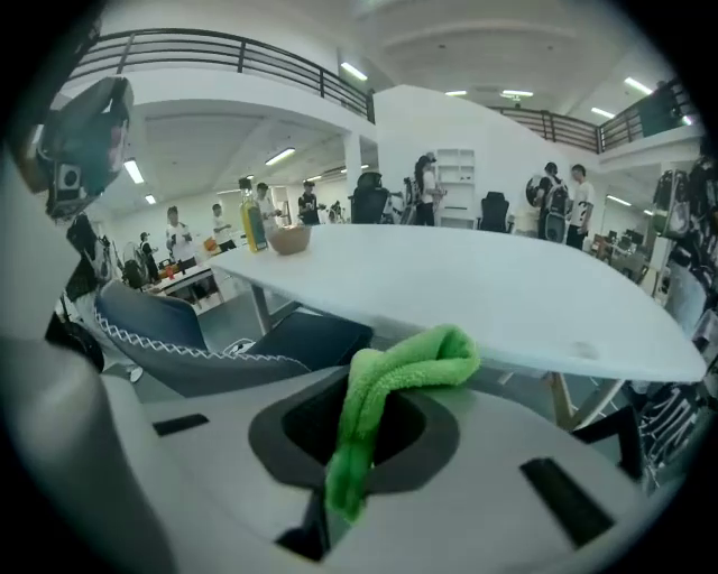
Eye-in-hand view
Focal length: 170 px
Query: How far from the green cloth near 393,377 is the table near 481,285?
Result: I'd say 187 mm.
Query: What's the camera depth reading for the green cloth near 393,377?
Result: It's 74 mm away.
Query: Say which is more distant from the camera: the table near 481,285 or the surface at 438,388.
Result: The more distant is the table near 481,285.
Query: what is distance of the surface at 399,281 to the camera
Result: 212 mm or so.
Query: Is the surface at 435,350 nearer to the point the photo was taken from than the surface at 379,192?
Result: Yep
